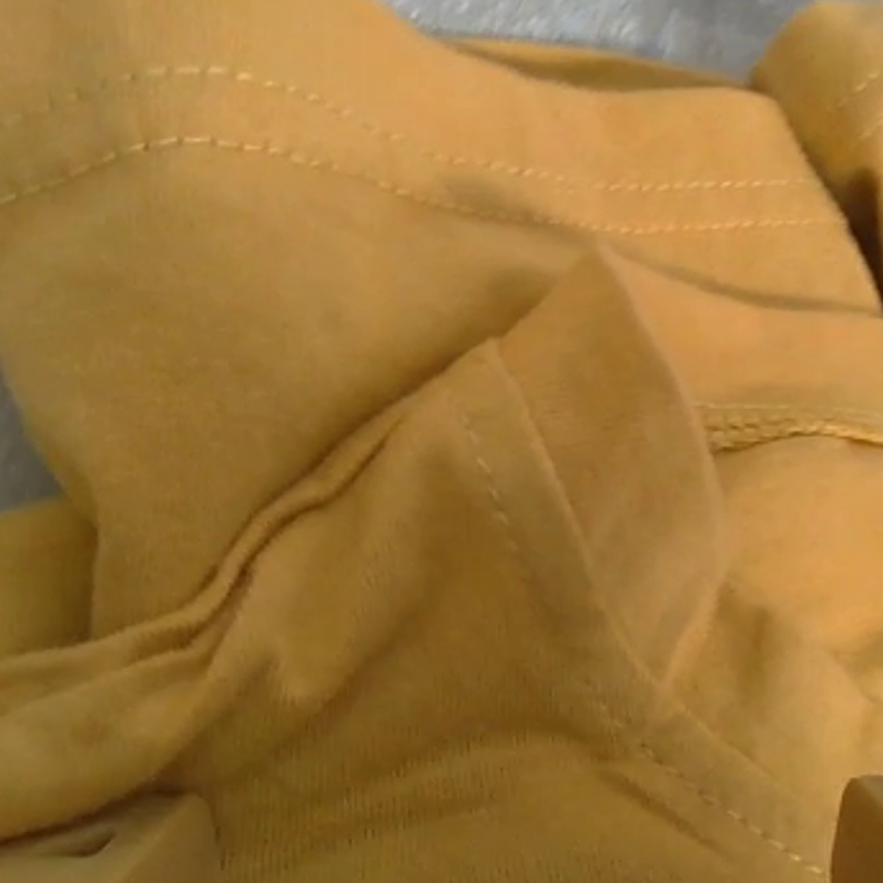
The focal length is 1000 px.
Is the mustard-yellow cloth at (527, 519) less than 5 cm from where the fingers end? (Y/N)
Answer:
Y
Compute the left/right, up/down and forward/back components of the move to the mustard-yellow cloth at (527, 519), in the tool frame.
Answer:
0.1 cm right / 2.6 cm up / 1.3 cm forward
